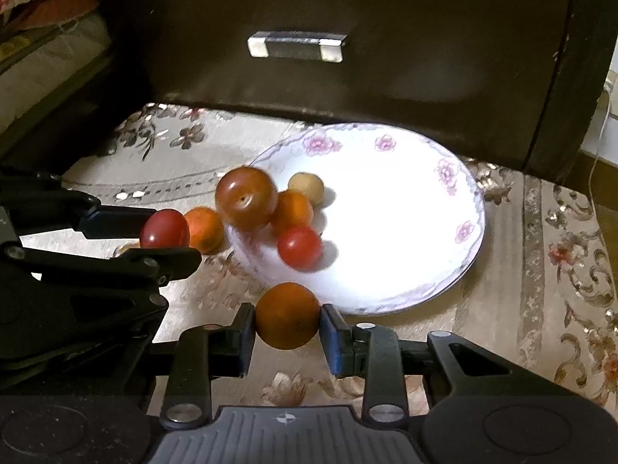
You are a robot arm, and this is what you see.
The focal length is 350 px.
Input: Say the white floral plate at x=416, y=179 is blown leftward. Does it drift toward the edge or the middle of the image?
Output: the middle
Input: Does `assert z(the orange fruit at x=286, y=315) <= z(the small red tomato at x=299, y=247)` pass, with z the distance along the camera's optical axis?
Output: yes
Input: If the true camera distance of the large brownish-red tomato at x=245, y=198 were mistakenly recorded as the distance of the orange fruit at x=286, y=315, would the recorded value for the orange fruit at x=286, y=315 be too low or too high?
Output: too high
Input: Suppose the image were accidentally flipped top-to-bottom. On which side of centre would the white floral plate at x=416, y=179 then be, right or left?
Output: right
